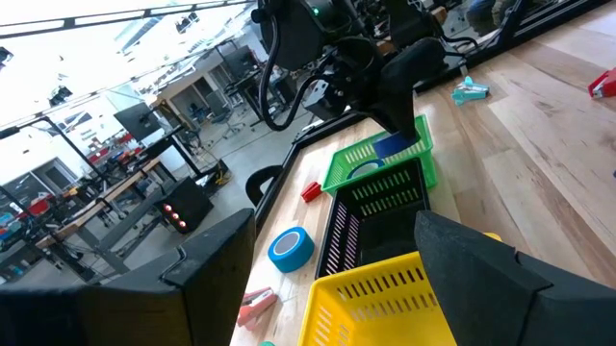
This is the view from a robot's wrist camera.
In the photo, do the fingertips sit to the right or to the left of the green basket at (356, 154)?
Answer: left
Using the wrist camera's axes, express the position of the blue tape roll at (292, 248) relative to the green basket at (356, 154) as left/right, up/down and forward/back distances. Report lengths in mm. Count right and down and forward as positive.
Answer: (-97, 129, -89)
